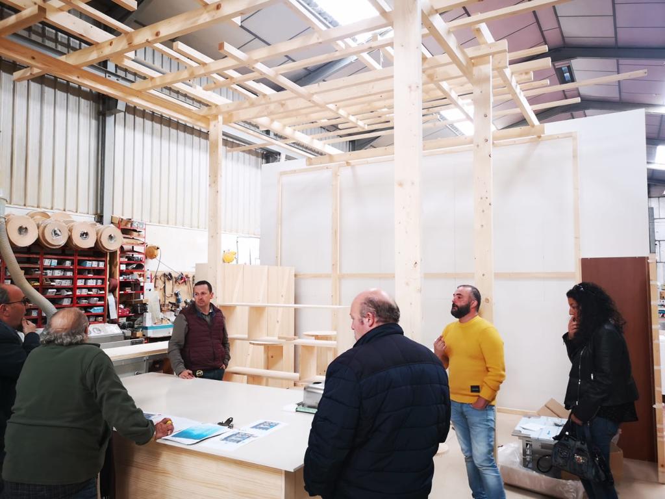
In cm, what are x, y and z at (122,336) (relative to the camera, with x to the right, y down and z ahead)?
(-253, 105, 596)

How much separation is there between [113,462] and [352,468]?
176 cm

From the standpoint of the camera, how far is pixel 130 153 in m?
10.1

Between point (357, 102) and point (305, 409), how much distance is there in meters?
3.98

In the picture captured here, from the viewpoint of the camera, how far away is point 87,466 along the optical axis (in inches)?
98.0

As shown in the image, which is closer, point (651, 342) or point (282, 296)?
point (651, 342)

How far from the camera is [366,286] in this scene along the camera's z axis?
7.85 m

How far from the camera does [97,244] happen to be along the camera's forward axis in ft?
27.9

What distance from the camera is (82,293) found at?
27.4 ft

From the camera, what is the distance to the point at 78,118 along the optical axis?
916 centimetres

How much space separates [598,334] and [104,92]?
5.14 meters

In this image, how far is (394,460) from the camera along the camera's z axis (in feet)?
6.74

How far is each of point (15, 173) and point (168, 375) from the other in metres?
5.55

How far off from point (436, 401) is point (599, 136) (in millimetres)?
5373

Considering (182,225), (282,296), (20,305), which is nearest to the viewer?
(20,305)

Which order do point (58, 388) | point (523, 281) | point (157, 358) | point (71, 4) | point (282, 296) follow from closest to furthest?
point (58, 388) → point (71, 4) → point (157, 358) → point (523, 281) → point (282, 296)

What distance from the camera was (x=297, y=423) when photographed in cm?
320

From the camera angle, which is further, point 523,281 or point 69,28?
point 523,281

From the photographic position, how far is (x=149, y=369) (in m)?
5.11

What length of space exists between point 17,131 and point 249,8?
6.44 meters

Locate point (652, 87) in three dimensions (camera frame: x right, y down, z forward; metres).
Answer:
(6.96, -3.52, 10.75)

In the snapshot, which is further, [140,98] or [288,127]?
[288,127]

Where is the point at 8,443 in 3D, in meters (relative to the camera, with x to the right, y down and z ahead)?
(-1.62, 0.97, 2.48)
